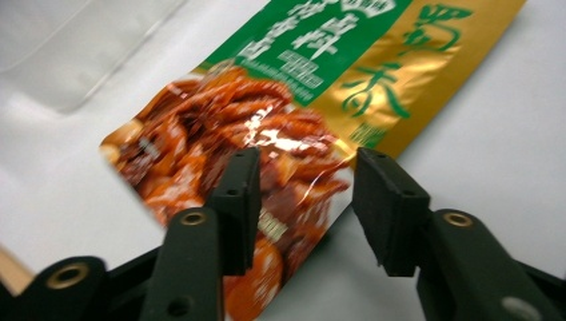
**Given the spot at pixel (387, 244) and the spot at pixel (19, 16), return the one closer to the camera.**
the spot at pixel (387, 244)

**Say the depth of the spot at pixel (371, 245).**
about 8.7 cm

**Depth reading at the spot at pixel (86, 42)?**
about 22.6 cm

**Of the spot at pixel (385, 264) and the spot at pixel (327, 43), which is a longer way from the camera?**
the spot at pixel (327, 43)

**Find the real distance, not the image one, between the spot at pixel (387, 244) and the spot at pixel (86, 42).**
about 26.3 cm

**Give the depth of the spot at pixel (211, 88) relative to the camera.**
about 18.0 cm

